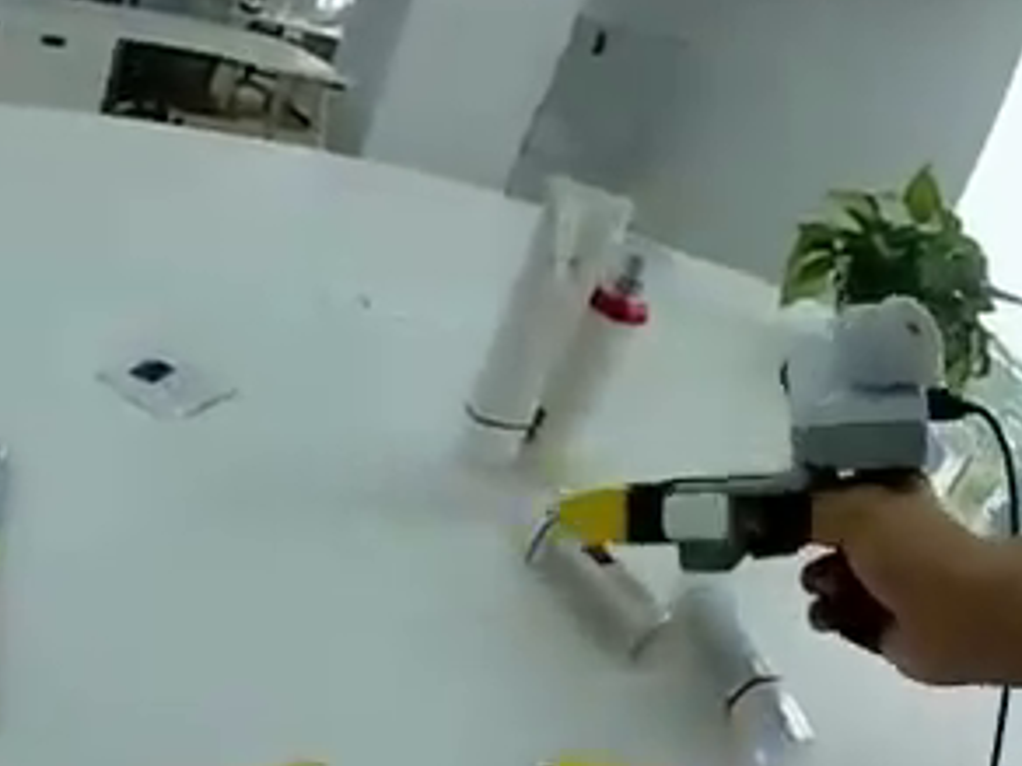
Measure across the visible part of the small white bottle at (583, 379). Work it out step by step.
Actual size: about 14.1 cm
Endpoints: (545, 456), (643, 259)
Size in the image = sqrt((643 - 545)^2 + (456 - 259)^2) = 220 px
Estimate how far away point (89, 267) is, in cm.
51.9
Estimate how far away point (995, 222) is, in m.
1.856
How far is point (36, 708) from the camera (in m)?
0.226
